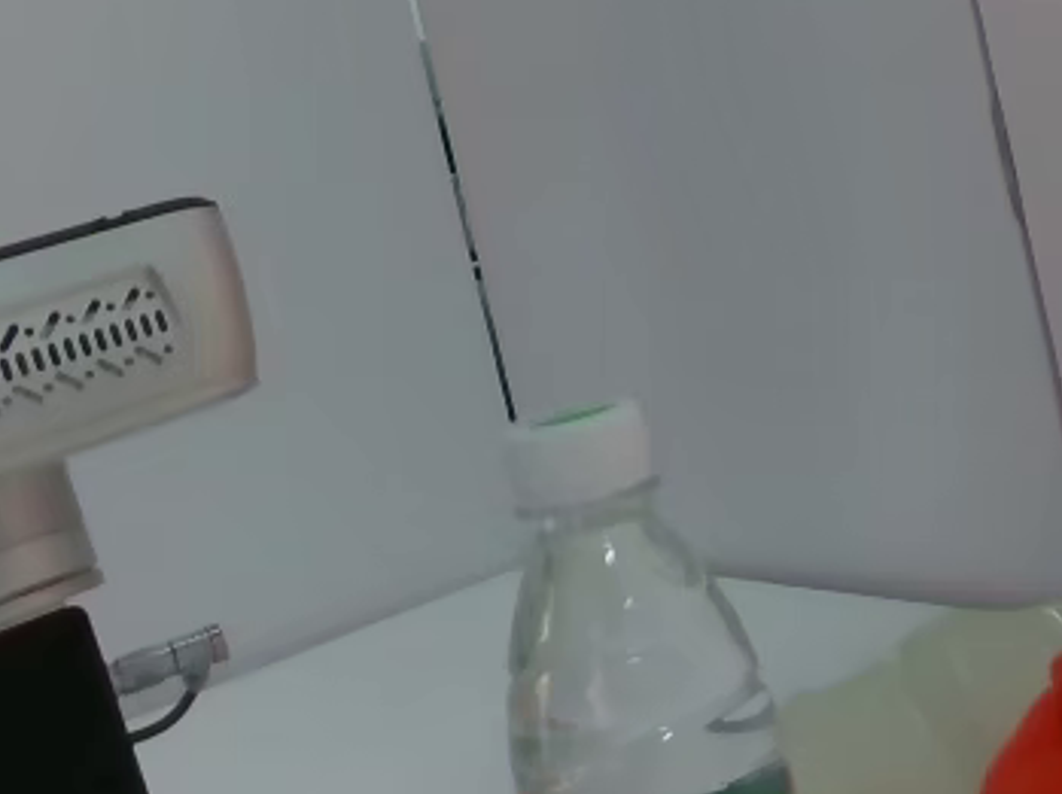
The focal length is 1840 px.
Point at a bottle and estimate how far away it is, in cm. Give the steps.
Location: (655, 734)
Endpoints: (508, 730), (760, 672)
Size in pixels = √((760 - 508)² + (730 - 672)²) = 259 px
Real size ≈ 5.7 cm
Depth = focal length · real size / size in pixels = 1840 · 5.7 / 259 = 40.5 cm
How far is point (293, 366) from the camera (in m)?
0.983
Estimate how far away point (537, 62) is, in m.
0.951
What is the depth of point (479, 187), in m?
1.025
